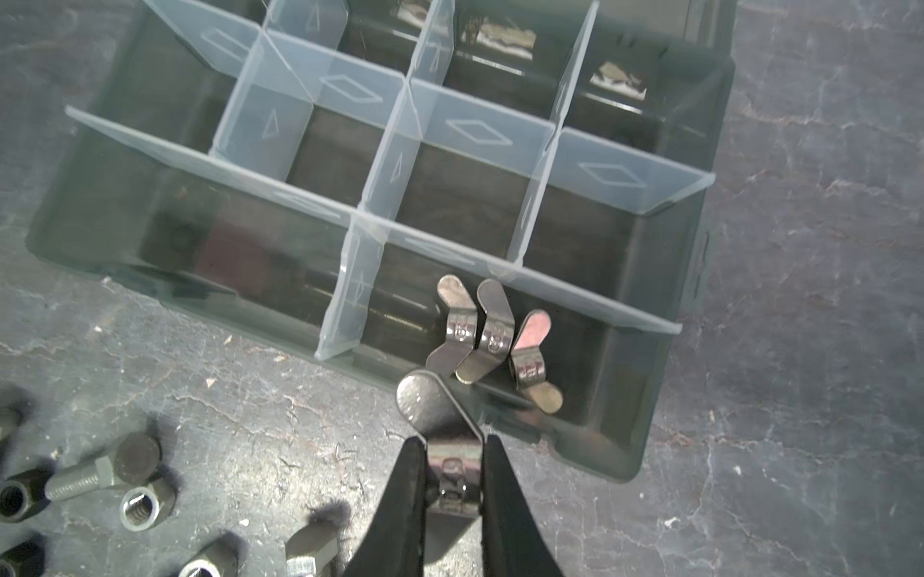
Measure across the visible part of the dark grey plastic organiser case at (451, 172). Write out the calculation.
Physical size ≈ 29.6 cm
Opposite edges: (113, 70), (693, 246)
Size in pixels = sqrt((693 - 113)^2 + (246 - 70)^2) = 606 px
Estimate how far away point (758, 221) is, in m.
0.199
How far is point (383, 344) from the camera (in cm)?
18.9
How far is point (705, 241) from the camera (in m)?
0.197
